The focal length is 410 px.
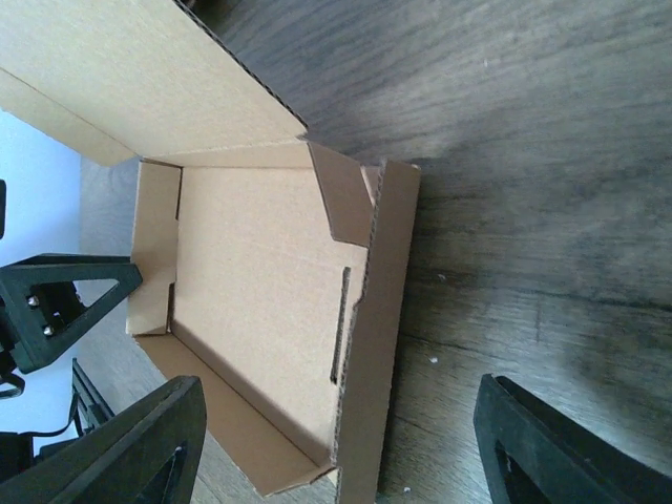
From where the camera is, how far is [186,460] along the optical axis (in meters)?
0.083

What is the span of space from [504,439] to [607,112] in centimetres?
8.0

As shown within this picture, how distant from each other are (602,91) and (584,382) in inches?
2.82

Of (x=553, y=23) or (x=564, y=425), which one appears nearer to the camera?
(x=564, y=425)

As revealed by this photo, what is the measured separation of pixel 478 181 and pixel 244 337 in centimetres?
15.8

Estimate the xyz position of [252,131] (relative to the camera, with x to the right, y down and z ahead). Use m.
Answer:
(-0.032, -0.047, 0.161)

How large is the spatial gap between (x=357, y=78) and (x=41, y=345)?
251 mm

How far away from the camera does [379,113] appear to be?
15.6cm

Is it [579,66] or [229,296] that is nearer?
[579,66]

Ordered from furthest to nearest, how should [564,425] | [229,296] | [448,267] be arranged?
[229,296]
[448,267]
[564,425]

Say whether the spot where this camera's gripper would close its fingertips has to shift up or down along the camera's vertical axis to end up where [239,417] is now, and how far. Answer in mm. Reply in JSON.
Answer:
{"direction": "down", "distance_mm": 51}

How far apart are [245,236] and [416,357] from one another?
12.8 cm

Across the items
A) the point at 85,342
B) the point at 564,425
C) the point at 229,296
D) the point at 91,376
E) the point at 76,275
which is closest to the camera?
the point at 564,425

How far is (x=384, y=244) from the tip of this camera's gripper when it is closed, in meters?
0.048

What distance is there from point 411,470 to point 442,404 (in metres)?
0.030

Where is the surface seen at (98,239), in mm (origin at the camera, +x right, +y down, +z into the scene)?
(-320, -16, 552)

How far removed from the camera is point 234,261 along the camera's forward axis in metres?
0.242

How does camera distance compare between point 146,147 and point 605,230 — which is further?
point 146,147

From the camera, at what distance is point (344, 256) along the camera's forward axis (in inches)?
6.63

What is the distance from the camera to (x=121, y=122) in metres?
0.213

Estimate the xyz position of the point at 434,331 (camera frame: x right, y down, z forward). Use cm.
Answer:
(3.3, 2.6, 13.6)

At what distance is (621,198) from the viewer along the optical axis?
0.096 m

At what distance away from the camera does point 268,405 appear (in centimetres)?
20.8

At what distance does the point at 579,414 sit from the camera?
10.2 cm

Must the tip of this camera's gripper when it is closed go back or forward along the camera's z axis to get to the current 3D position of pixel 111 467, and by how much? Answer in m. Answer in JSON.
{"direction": "back", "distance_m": 0.038}

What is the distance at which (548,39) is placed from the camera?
108mm

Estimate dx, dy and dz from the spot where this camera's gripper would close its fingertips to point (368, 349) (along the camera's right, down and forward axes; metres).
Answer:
(0.009, -0.005, 0.031)
